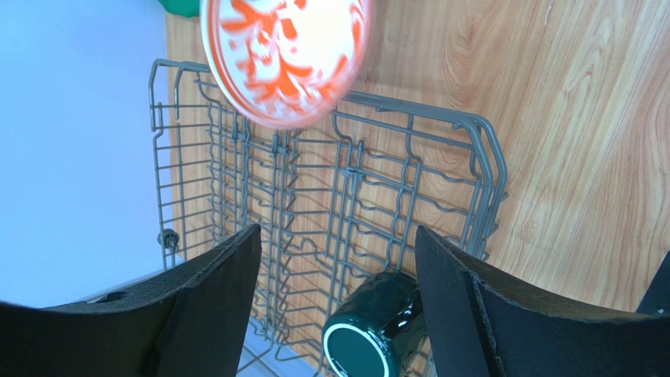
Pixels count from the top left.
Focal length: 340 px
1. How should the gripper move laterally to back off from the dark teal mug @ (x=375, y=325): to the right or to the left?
left
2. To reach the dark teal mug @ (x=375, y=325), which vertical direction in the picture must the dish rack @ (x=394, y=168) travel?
down
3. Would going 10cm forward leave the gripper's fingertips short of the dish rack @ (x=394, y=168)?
yes
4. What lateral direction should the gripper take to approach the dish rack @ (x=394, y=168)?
right
